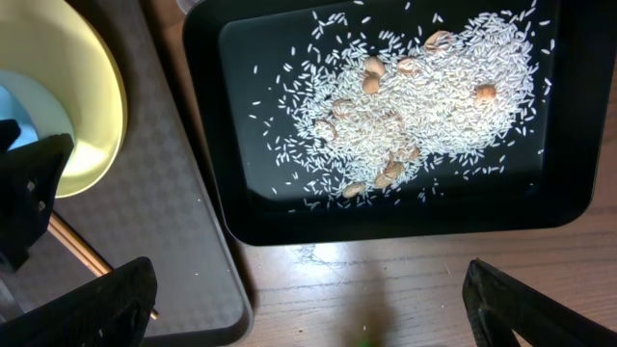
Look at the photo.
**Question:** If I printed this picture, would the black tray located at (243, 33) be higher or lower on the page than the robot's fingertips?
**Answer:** In the picture, the black tray located at (243, 33) appears higher than the robot's fingertips.

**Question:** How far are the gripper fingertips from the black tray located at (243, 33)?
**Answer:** The gap between the jaw tips and the black tray located at (243, 33) is about 21.2 cm.

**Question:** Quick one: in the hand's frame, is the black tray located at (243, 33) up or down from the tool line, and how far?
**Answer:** For the arm to point straight at the black tray located at (243, 33), its up/down shift in the tool frame is 6.9 cm up.

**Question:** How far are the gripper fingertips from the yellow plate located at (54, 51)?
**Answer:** The gap between the jaw tips and the yellow plate located at (54, 51) is about 30.2 cm.

